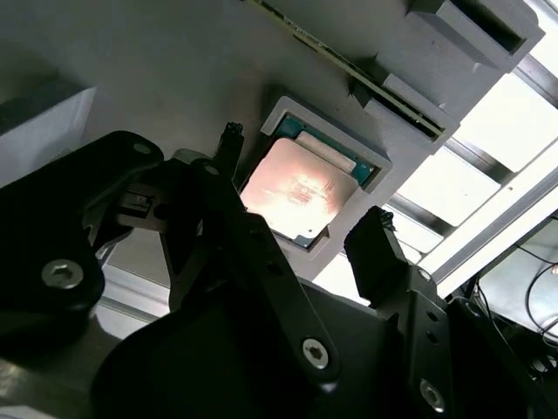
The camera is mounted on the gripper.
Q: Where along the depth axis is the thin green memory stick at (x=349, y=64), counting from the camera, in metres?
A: 0.131 meters, roughly.
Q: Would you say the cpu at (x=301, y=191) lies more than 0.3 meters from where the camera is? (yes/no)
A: no
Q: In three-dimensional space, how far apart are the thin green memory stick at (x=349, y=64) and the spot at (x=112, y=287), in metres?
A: approx 0.191 meters
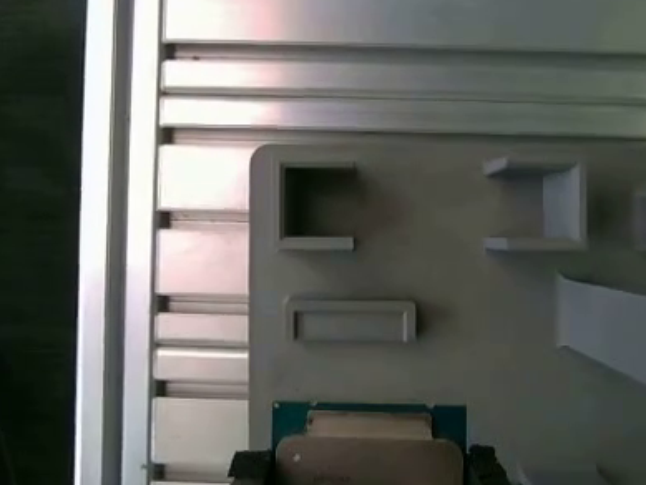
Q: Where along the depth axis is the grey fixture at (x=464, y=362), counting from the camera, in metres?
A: 0.302 meters, roughly.
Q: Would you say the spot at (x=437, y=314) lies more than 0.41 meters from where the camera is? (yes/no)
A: no
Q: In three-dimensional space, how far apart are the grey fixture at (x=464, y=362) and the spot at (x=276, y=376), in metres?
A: approx 0.086 meters
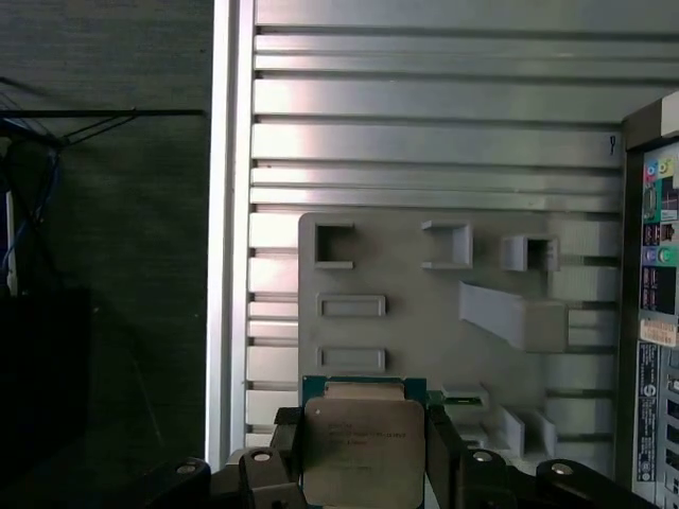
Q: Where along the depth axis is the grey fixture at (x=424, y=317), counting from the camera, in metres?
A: 0.366 meters, roughly.
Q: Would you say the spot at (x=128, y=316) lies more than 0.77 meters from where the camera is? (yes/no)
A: yes
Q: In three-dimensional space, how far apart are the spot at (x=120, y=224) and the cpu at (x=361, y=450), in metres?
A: approx 1.261 meters
